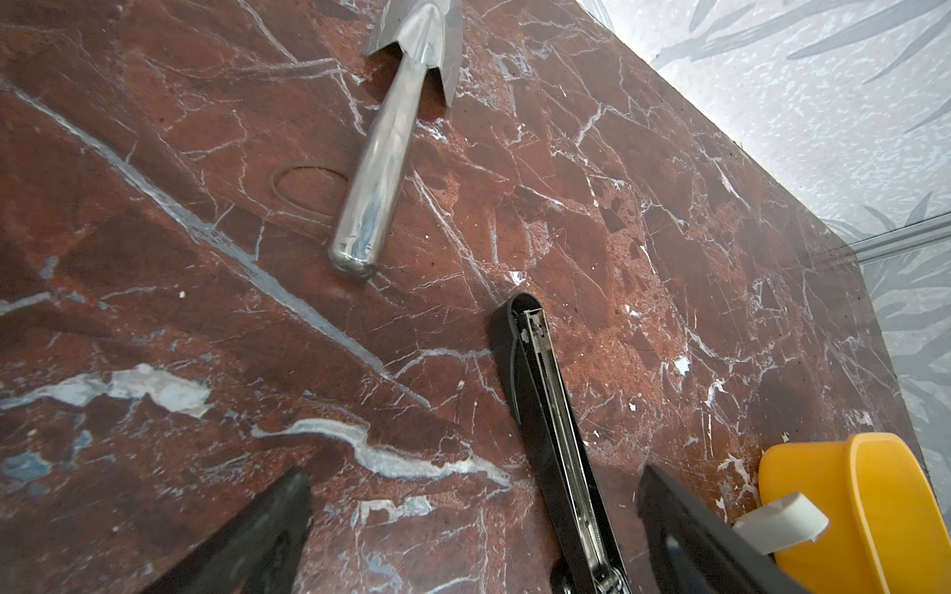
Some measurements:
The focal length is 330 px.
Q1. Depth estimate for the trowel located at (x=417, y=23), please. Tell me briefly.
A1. It's roughly 21.6 cm from the lens.

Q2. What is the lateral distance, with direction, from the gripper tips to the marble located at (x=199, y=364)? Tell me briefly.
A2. Something like 11.0 cm left.

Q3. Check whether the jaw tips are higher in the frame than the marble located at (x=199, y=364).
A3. No.

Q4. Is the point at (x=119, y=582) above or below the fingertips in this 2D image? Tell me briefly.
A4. The point at (x=119, y=582) appears below the fingertips in the 2D image.

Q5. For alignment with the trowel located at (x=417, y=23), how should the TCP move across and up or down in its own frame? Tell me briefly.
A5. The gripper should go 3.3 cm left and 13.8 cm up.

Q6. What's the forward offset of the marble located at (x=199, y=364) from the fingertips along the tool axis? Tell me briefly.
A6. Approximately 5.0 cm.

